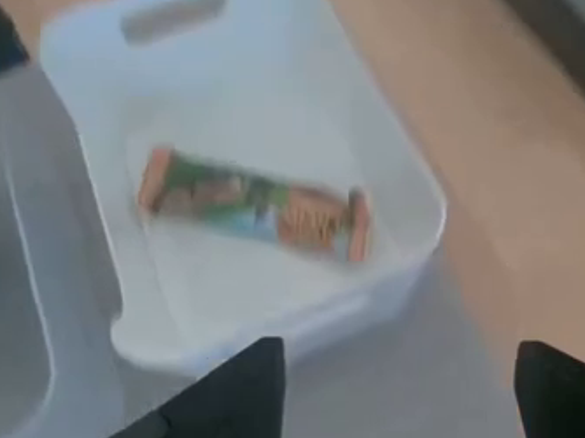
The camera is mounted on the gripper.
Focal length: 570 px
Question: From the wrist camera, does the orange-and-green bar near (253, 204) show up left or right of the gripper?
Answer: I'm going with left.

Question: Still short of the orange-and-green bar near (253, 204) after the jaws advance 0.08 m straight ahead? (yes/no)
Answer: yes

